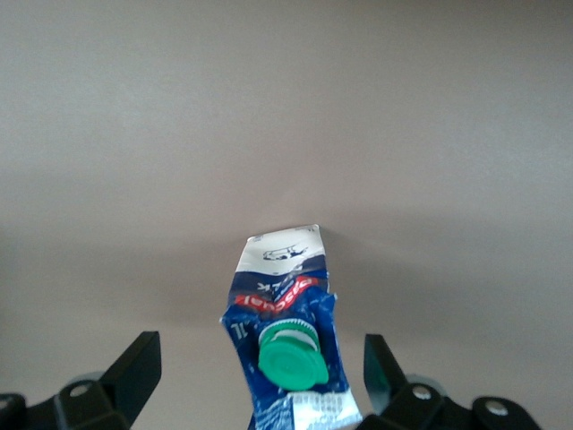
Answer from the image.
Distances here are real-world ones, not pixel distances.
[INFO] point (181, 397) → point (395, 262) length: 288 mm.
[INFO] point (126, 247) depth value: 368 mm.
[INFO] estimated depth of point (395, 262): 367 mm.
